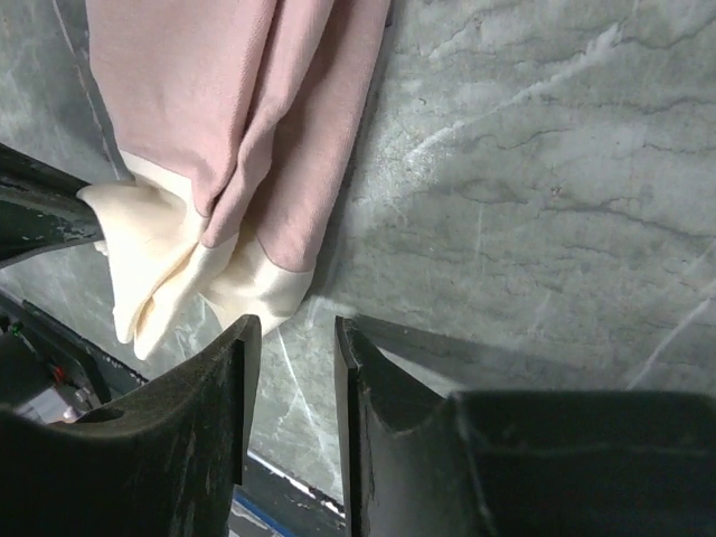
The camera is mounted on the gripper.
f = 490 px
Operator: Tell me the sideways offset of the cloth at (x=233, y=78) relative to the end effector. (Unit: centimeters) Positive means right.
Robot: -1.3
Operator: Would the cloth remain out ahead of the end effector after it moves 0.97 centimetres forward? Yes or no?
Robot: yes
